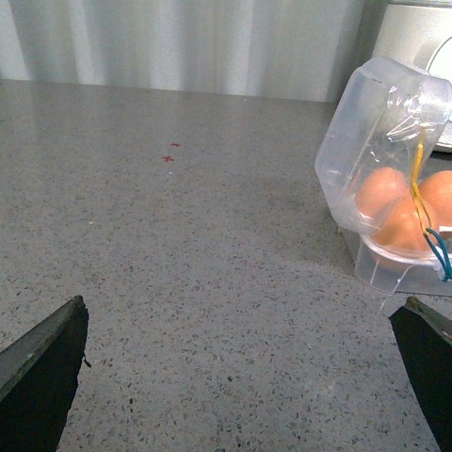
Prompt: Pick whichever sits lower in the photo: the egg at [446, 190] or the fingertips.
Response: The fingertips.

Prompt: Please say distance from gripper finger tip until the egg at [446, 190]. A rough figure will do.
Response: 10 inches.

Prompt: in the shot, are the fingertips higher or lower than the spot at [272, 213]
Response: Lower.

